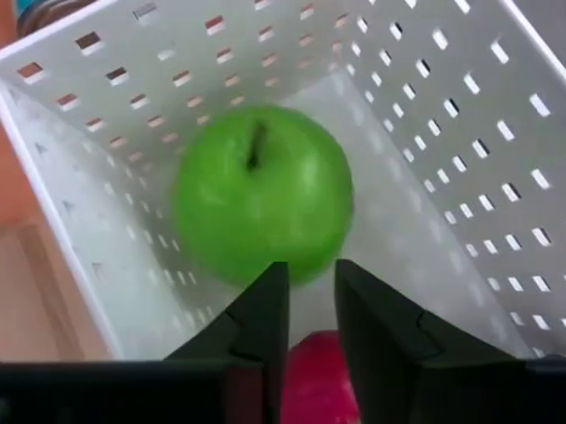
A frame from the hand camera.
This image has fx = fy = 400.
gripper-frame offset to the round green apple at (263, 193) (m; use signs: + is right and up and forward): -0.017, 0.013, 0.039
